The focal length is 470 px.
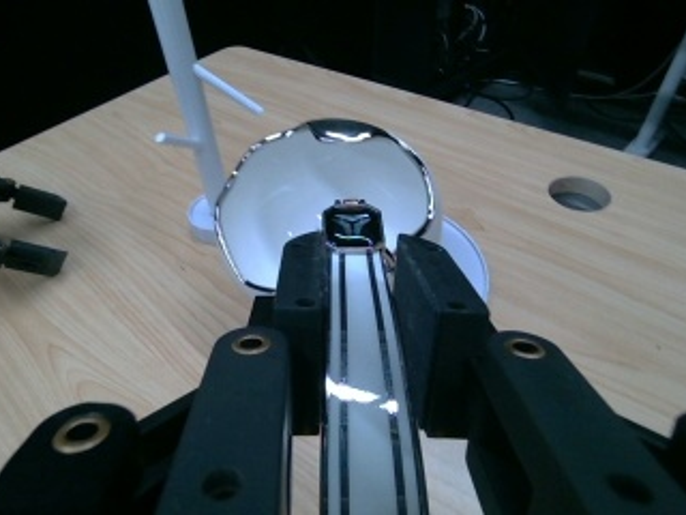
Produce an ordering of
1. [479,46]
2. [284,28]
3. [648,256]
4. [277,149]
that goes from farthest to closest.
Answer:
[479,46], [284,28], [648,256], [277,149]

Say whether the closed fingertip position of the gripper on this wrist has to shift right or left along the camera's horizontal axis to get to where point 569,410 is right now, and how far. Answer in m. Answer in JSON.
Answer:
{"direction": "right", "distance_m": 0.024}

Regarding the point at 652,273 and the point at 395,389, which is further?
the point at 652,273

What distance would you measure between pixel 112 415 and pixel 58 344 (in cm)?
31.4

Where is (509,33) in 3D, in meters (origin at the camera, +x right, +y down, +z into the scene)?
(0.626, -0.847, 1.779)

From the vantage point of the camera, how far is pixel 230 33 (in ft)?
3.905

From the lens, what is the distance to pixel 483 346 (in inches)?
2.99

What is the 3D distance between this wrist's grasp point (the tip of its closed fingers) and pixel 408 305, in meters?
0.023

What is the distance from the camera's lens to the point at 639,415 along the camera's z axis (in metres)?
0.268

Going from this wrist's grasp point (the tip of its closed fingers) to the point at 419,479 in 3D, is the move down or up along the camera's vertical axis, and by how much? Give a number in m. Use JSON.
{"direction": "down", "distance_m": 0.027}

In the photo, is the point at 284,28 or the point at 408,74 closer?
the point at 284,28

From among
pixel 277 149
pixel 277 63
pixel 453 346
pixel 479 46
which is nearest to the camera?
pixel 453 346

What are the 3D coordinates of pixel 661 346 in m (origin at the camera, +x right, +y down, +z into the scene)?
(0.199, 0.056, 0.299)

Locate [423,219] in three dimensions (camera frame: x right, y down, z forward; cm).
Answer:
(4.5, -2.1, 26.6)

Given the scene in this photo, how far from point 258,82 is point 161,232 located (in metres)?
0.296

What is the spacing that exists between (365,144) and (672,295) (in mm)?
237

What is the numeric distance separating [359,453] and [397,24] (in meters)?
1.528

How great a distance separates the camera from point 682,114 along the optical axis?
5.889 feet

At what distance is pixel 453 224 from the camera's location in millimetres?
368

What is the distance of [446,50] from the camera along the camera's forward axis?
178.3cm

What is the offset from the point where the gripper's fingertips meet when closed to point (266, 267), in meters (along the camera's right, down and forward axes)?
(-0.055, 0.000, 0.199)

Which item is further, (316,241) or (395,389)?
(316,241)

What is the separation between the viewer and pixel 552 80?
159.1cm

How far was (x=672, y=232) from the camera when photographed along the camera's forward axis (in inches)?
14.60

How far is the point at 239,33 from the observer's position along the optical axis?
1215mm

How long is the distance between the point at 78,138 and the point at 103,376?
35.1 cm

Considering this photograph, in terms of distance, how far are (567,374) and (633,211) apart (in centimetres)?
39.0
